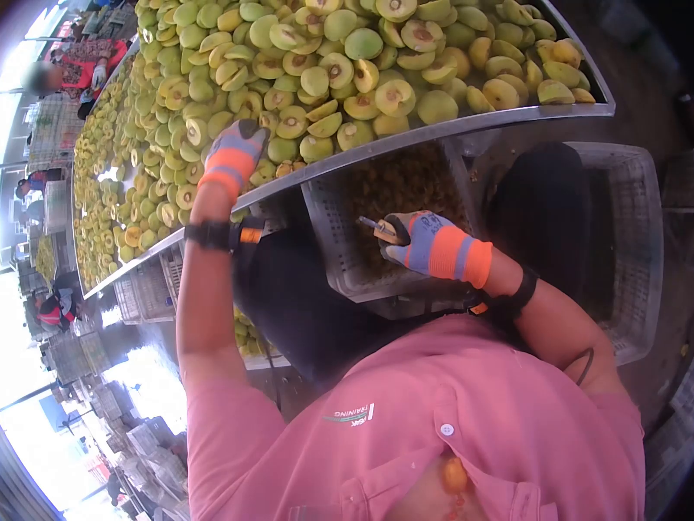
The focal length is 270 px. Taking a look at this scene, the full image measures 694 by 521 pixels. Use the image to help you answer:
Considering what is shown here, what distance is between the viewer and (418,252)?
30.6cm

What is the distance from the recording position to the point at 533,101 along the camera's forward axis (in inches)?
11.00

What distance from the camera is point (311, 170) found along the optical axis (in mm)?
398

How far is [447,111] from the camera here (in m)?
0.33

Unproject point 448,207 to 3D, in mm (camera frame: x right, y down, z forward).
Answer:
(295, -155, 724)

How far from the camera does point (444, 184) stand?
710mm

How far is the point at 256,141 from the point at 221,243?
14.7cm

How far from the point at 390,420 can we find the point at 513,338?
228 mm

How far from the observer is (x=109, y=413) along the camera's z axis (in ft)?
8.89

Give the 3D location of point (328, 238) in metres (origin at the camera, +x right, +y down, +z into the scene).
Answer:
(-0.043, -0.052, 0.635)

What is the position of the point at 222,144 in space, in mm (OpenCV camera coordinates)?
(-165, -159, 307)

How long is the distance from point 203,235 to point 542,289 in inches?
16.04

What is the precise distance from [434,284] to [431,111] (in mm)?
362

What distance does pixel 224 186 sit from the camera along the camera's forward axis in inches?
11.55

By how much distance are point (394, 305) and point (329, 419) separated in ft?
2.18

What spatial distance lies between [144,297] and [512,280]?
1.46 metres

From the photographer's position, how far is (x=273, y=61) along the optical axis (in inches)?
14.36

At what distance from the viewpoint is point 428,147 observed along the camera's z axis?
2.255 feet
